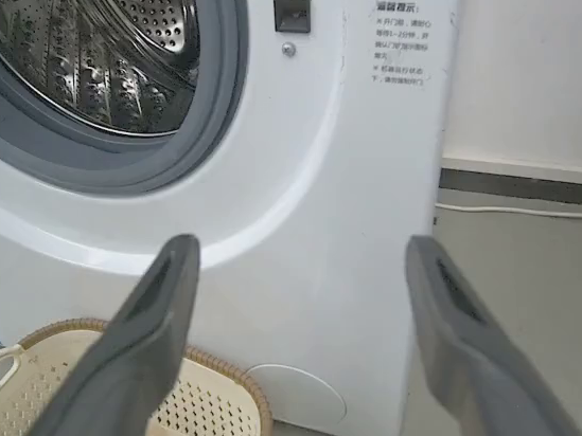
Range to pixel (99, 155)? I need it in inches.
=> 19.5
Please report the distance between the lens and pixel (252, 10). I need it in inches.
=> 12.7
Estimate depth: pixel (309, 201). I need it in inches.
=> 14.7
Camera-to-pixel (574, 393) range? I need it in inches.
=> 24.9
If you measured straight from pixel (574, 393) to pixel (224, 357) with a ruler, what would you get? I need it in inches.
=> 17.0
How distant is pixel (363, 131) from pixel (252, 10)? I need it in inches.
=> 4.0
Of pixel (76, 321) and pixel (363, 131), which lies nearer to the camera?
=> pixel (363, 131)
